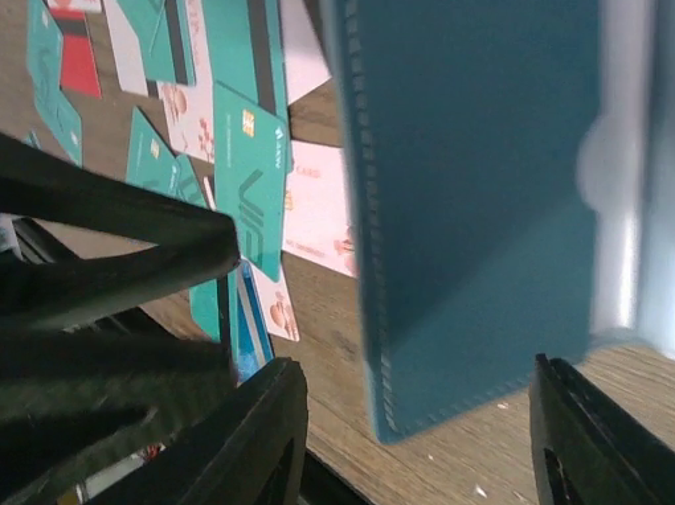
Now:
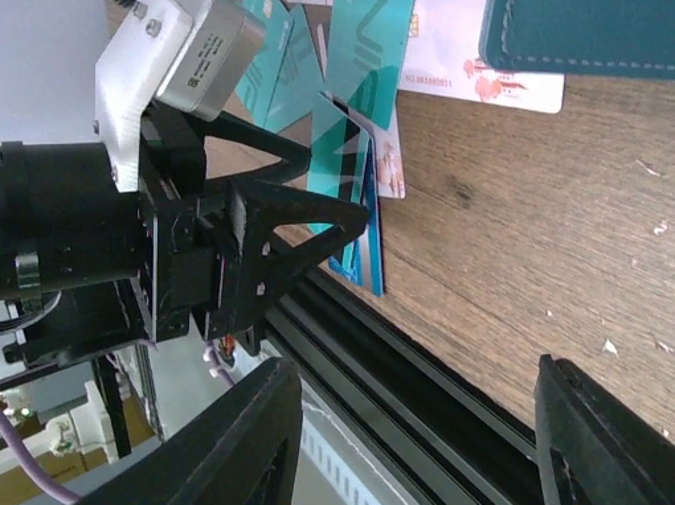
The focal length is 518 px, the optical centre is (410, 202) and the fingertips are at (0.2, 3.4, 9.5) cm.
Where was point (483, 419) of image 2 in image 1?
out of view
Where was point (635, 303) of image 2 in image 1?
[493, 459]
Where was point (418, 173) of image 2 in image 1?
[308, 323]
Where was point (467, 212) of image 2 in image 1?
[354, 363]
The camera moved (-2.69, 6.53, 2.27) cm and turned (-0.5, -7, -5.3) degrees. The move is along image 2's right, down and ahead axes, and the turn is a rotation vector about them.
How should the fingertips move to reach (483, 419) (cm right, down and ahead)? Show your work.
Match in image 1: out of view, so can't triangulate
Depth ~ 24.6 cm
Right of the camera = (x - centre x) * depth / focal length = (483 - 410) * 24.6 / 518 = 3.5 cm
Down from the camera = (y - centre y) * depth / focal length = (419 - 202) * 24.6 / 518 = 10.3 cm
Offset = (right, down, depth) - fingertips = (3.5, 10.3, 24.6) - (0.2, 3.4, 9.5) = (3.3, 6.9, 15.1) cm
Between the fingers? no
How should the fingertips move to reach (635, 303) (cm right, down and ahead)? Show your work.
Match in image 1: (493, 459)
Lens distortion: small
With the camera's turn undone = (493, 459) rotated by (0.5, 7, 5.3) degrees = (534, 469)
Shift in y = 469 - 303 = 166 px
Pixels from centre = 469 - 202 = 267 px
Depth = (focal length * move down - pixels from centre * move ahead) / shift = (518 * 6.53 - 267 * 2.27) / 166 = (3382.54 - 606.09) / 166 = 2776.45 / 166 = 16.7 cm
Right of the camera = (x - centre x) * depth / focal length = (635 - 410) * 16.7 / 518 = 7.3 cm
Down from the camera = (y - centre y) * depth / focal length = (303 - 202) * 16.7 / 518 = 3.3 cm
Offset = (right, down, depth) - fingertips = (7.3, 3.3, 16.7) - (0.2, 3.4, 9.5) = (7.1, -0.1, 7.2) cm
Between the fingers? no
